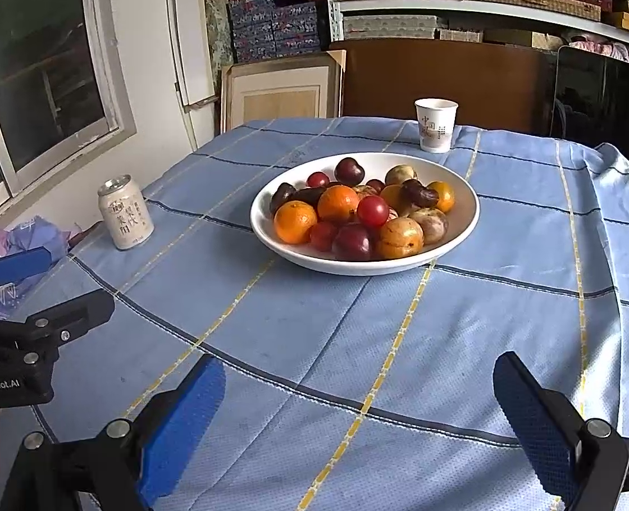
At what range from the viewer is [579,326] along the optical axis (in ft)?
0.771

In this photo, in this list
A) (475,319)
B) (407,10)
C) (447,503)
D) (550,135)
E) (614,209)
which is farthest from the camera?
(407,10)

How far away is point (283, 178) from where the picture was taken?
0.455 m

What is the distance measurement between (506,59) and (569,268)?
1.129 meters

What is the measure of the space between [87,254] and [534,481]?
0.583m

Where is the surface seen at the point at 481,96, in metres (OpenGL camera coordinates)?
(0.631, 0.630, -1.131)

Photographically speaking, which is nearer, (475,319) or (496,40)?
(475,319)

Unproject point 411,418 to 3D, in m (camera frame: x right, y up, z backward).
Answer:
(0.065, -0.113, -0.214)

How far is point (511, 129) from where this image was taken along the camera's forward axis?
3.726 ft

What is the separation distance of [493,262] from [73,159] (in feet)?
4.893

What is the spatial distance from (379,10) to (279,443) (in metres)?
1.539

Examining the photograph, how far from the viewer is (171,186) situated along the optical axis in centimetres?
56.8

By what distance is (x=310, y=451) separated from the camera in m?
0.205

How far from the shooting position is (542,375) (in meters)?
0.212

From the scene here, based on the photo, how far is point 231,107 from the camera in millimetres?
1593

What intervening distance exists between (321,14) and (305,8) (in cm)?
9.1

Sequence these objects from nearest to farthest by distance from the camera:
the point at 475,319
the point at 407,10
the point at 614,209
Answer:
the point at 475,319, the point at 614,209, the point at 407,10

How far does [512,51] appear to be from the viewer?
0.975m

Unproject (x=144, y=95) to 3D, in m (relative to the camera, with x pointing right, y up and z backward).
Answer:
(-0.783, 0.705, -1.294)

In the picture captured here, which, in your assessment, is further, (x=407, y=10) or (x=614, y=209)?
(x=407, y=10)

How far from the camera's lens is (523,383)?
0.264ft

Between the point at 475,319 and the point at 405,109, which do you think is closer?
the point at 475,319

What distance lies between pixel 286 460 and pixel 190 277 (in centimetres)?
23.7
